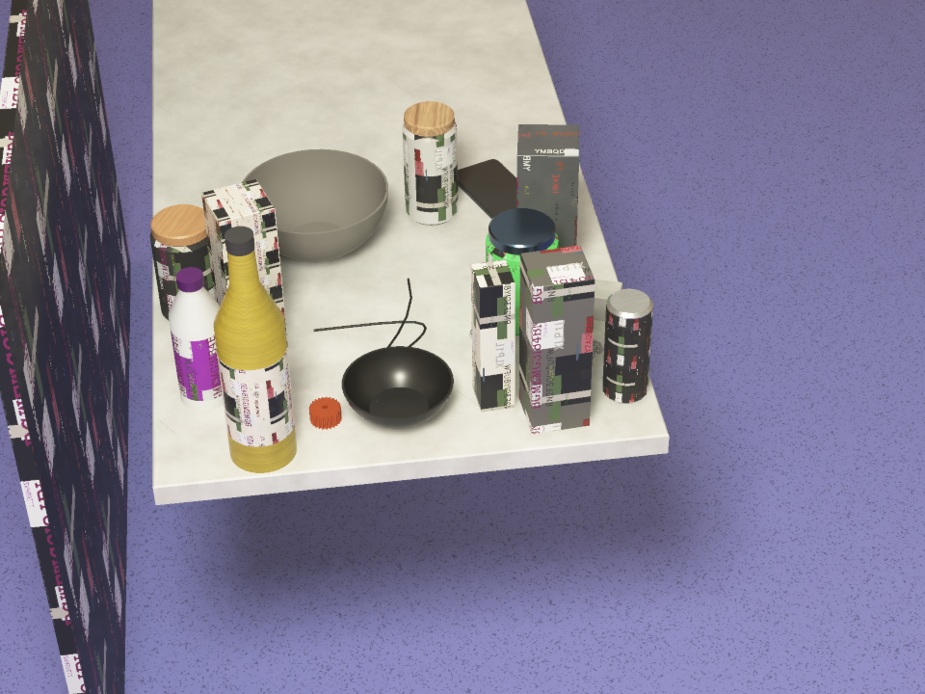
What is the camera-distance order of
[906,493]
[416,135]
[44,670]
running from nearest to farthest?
[416,135] < [44,670] < [906,493]

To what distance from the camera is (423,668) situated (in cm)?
266.5

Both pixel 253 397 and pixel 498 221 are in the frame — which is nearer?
pixel 253 397

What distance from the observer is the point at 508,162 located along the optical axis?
2.52 meters

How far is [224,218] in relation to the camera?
2.07 m

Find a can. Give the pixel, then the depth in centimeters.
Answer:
[627, 345], 206.8 centimeters

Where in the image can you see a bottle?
(195,342)

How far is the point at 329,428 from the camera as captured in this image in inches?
82.78

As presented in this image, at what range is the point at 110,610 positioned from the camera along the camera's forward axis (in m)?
2.56

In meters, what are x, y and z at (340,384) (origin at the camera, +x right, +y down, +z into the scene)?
(-0.144, 0.044, 2.164)

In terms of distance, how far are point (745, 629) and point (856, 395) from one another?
58.5 centimetres

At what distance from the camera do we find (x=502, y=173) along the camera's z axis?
2.49 m

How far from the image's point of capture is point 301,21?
283.9 centimetres

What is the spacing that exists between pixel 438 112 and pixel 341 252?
22.0cm

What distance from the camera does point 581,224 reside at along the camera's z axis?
7.902 feet

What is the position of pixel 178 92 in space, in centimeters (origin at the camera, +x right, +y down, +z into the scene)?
(-41.6, -37.4, 268.2)

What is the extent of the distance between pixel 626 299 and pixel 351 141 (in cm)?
65.7

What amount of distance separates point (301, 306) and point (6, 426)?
1.01 meters

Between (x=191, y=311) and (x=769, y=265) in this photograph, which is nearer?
(x=191, y=311)
